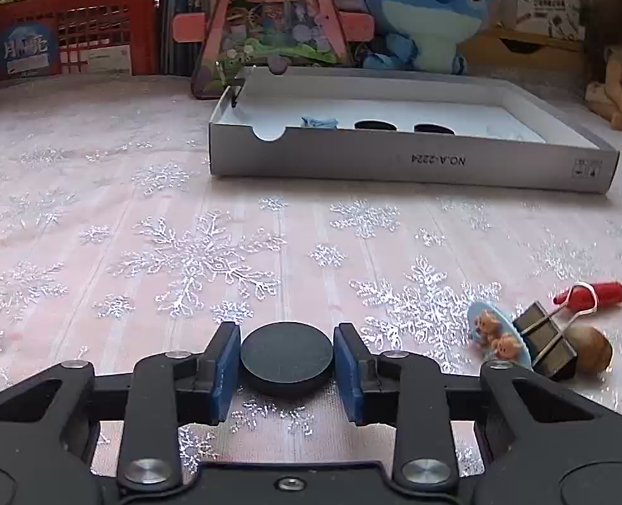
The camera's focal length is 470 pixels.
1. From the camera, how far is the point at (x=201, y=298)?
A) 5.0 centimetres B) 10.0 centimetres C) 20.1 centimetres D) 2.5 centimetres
C
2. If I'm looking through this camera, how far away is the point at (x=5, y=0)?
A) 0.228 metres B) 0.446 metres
B
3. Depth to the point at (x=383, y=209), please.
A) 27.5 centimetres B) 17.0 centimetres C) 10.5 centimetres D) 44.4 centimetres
A
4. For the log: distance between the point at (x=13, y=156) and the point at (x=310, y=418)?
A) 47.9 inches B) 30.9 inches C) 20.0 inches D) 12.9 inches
D
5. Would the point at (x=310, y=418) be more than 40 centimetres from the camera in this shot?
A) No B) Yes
A
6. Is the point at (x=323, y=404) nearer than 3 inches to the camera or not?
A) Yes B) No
B
